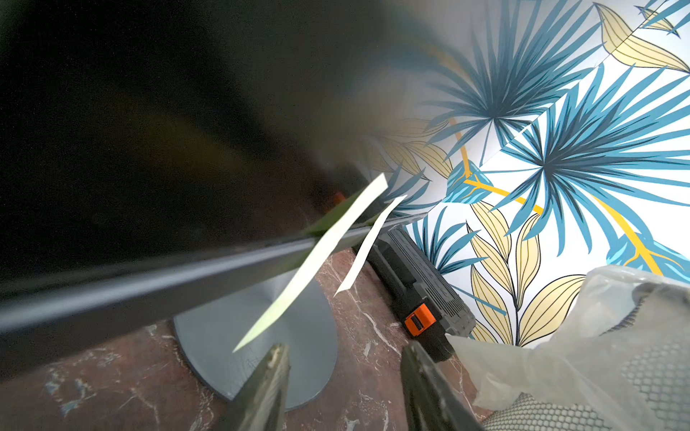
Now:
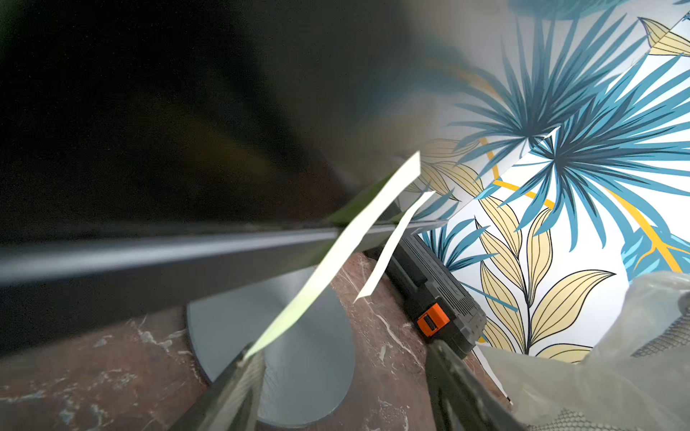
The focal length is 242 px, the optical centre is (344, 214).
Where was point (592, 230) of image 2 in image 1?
[578, 236]
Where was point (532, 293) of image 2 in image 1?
[520, 298]
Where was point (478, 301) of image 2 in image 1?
[468, 303]
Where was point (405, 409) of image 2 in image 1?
[386, 403]
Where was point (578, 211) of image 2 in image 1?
[565, 216]
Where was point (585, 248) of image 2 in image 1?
[571, 253]
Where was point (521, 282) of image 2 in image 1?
[510, 287]
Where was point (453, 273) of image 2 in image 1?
[444, 276]
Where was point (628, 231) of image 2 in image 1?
[613, 237]
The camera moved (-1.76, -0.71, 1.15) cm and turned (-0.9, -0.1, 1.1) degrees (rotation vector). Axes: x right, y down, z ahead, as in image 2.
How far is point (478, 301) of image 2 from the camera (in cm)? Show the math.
In image 1: (468, 303)
Lens distortion: small
Corrected for the turn = (468, 303) rotated by (0.9, 0.1, -1.1) degrees = (469, 296)
Disparity in x = 469 − 478 = -9 px, too small to triangulate
Estimated depth ≈ 66.0 cm
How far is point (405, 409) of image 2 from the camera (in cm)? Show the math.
In image 1: (386, 403)
Lens distortion: small, but non-square pixels can throw off triangulation
Estimated depth ≈ 30.7 cm
